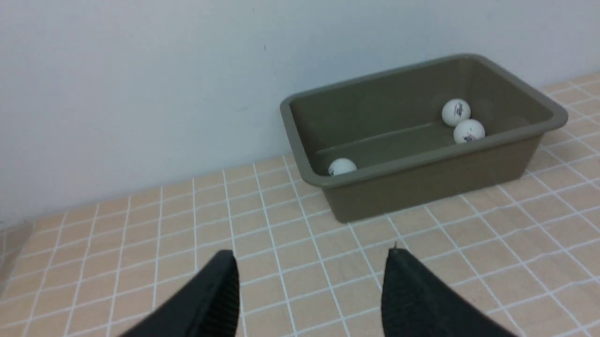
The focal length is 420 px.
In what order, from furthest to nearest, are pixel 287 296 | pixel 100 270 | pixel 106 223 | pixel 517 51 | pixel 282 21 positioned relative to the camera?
pixel 517 51 > pixel 106 223 > pixel 282 21 > pixel 100 270 > pixel 287 296

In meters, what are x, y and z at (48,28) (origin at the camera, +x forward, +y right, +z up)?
(0.508, -0.302, 0.174)

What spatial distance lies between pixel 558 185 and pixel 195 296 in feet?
1.757

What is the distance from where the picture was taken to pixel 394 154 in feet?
2.007

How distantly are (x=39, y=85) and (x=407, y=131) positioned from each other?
0.513m

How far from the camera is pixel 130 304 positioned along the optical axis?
1.561 feet

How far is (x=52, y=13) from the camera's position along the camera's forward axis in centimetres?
50.0

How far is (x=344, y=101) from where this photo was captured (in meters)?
0.623

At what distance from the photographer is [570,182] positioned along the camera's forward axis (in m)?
0.510

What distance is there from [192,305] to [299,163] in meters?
0.397

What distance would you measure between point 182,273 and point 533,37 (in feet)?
2.002

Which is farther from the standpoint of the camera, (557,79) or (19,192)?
(557,79)

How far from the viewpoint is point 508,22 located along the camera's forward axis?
2.058ft

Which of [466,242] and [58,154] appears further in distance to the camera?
[58,154]

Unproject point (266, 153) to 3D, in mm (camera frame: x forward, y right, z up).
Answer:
(671, -56, 32)

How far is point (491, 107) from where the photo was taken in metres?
0.584

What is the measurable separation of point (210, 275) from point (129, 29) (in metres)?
0.514

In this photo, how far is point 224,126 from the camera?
0.630m

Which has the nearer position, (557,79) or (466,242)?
(466,242)

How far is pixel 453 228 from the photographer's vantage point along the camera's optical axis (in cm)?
48.3

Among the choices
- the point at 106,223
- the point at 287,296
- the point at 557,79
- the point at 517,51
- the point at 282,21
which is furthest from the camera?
the point at 557,79

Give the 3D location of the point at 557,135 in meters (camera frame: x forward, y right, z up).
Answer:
(0.589, 0.353, 0.054)

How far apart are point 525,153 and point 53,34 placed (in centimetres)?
57.5
